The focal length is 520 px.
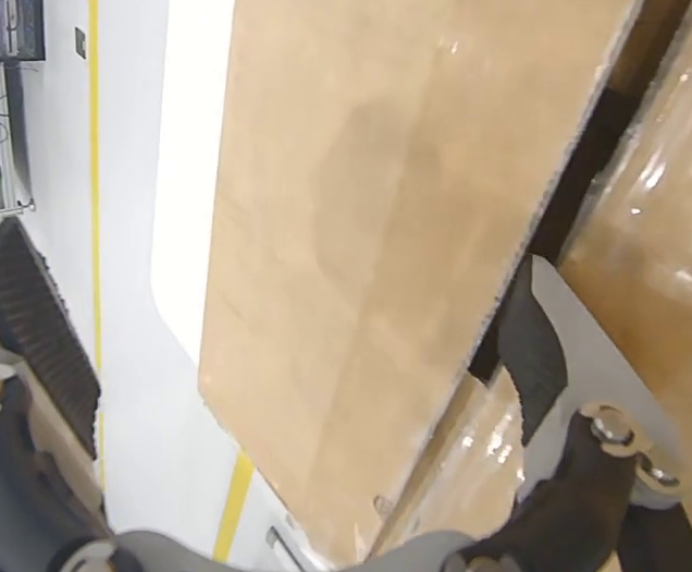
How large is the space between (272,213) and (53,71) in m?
2.757

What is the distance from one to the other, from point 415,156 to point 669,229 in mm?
57

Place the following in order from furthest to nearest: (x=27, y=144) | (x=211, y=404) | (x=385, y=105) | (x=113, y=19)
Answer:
(x=27, y=144)
(x=113, y=19)
(x=211, y=404)
(x=385, y=105)

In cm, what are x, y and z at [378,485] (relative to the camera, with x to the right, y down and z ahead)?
(1.0, 6.6, 17.9)

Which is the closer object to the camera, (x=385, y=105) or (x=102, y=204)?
(x=385, y=105)

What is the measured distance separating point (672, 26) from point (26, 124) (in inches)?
137.05

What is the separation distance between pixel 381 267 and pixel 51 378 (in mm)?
88

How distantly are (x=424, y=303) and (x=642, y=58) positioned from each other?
74 millimetres

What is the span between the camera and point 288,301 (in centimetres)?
18.6

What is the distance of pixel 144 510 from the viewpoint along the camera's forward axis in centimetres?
321.4

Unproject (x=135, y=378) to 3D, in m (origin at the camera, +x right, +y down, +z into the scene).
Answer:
(-1.102, 0.489, 2.679)

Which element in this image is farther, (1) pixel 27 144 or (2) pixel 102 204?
(1) pixel 27 144

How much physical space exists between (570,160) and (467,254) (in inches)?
1.25

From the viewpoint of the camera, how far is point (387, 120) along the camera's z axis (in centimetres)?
13.1

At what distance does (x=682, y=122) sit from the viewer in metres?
0.089

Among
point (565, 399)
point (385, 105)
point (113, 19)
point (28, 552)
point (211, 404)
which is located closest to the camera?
point (28, 552)

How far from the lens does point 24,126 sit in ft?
9.382

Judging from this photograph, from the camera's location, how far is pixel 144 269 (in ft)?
7.198

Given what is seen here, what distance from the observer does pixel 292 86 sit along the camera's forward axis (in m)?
0.152

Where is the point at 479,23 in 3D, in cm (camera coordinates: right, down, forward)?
(2.8, -5.5, 10.7)

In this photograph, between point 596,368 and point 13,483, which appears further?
point 596,368

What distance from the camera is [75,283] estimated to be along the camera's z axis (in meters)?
2.952

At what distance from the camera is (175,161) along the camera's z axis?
1.774ft
